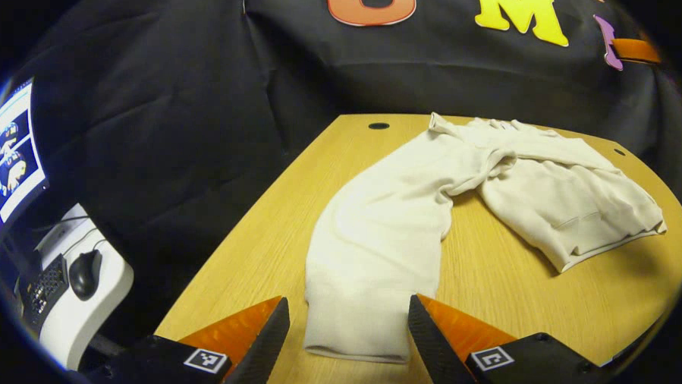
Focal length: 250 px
Query: Estimate the camera's range to the cream fleece sweatshirt @ (551, 183). Roughly is fine.
Result: 225 mm.
Query: Which sits further from the lens, point (394, 105) or the light wooden table @ (535, 304)?
Result: Point (394, 105).
Query: How far is point (307, 176) from me, looking through this camera? Roughly is fine.
Result: 366 mm.
Query: What distance is point (171, 107) from the camera at? Roughly is fine.
Result: 491 mm.
Query: Estimate, in the real 3D scene, the distance from the light wooden table @ (535, 304) to the cream fleece sweatshirt @ (551, 183). Roughly is fine.
Result: 187 mm.
